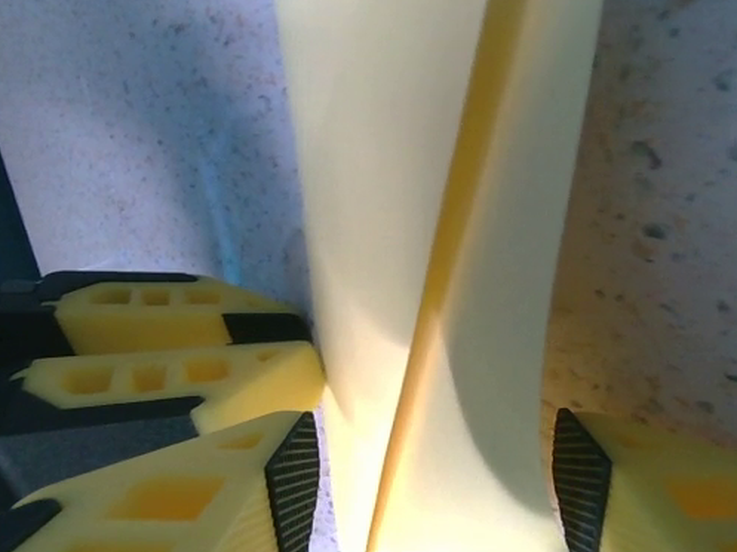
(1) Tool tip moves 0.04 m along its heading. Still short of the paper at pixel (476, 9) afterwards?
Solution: No.
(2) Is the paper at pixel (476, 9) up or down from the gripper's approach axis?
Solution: Up.
